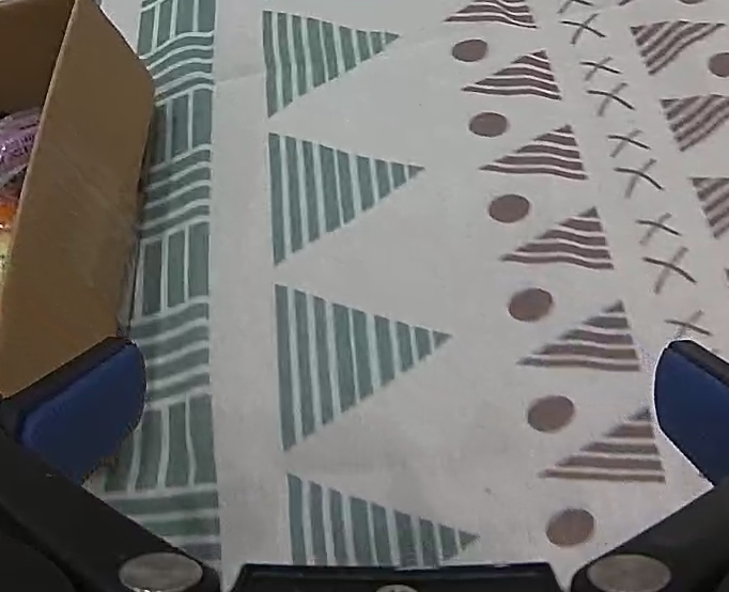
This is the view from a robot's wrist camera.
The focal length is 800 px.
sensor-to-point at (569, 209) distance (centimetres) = 33.9
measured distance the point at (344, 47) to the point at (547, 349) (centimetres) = 19.4
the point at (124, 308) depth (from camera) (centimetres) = 36.4
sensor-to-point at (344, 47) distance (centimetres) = 40.2
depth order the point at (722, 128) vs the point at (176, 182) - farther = point at (176, 182)
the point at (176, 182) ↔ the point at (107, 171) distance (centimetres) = 5.0
